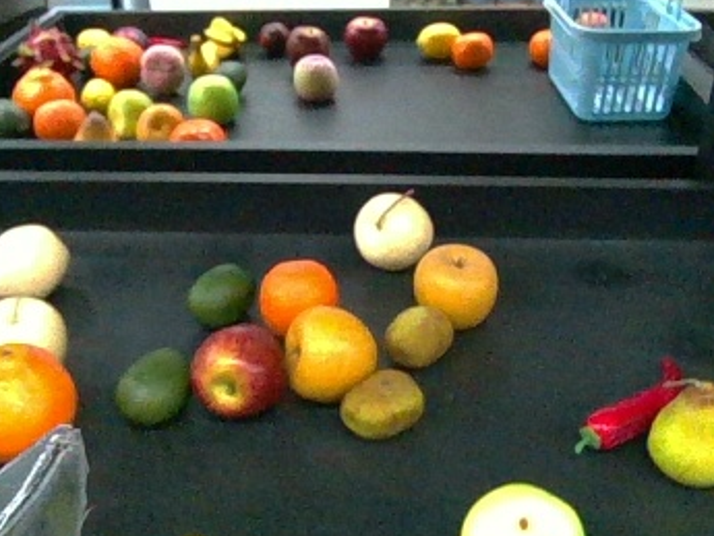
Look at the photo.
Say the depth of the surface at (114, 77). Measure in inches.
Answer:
57.9 inches
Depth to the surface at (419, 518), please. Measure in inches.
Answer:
24.7 inches
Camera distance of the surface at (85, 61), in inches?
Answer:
60.8 inches
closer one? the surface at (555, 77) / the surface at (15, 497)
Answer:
The surface at (15, 497)
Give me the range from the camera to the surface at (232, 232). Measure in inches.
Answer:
40.0 inches
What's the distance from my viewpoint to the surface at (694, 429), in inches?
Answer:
25.0 inches
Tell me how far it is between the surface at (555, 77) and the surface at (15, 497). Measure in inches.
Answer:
59.5 inches
